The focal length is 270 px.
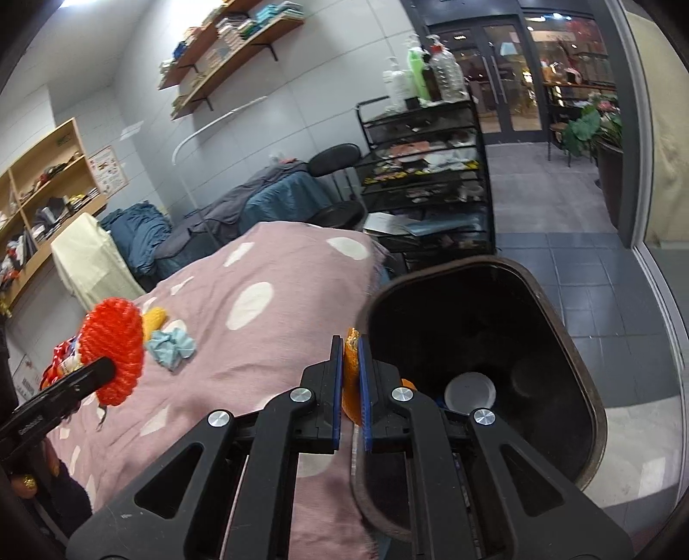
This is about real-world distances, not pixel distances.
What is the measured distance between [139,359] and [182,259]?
1448 mm

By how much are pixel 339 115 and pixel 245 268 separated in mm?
1148

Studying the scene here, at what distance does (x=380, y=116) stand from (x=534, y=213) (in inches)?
60.93

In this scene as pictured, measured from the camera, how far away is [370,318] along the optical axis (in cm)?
30.8

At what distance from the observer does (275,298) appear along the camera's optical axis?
0.964 feet

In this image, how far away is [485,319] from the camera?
345 mm

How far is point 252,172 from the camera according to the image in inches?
65.57

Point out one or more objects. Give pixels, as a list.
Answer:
- bin [577, 357]

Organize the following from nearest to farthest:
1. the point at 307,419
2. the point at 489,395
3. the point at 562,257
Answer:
the point at 307,419 → the point at 489,395 → the point at 562,257

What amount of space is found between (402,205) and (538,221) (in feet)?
4.740

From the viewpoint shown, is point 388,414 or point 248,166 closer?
point 388,414

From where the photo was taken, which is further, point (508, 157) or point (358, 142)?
point (508, 157)

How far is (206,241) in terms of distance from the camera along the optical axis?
1.090 meters

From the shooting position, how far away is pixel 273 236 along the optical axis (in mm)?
440

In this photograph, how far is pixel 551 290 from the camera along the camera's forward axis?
96.4 centimetres

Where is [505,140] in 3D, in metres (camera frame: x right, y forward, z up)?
(2.369, 3.119, 2.093)

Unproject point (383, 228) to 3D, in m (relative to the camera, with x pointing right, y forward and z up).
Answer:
(0.097, 0.761, 0.147)

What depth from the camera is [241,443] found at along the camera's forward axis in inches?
2.54
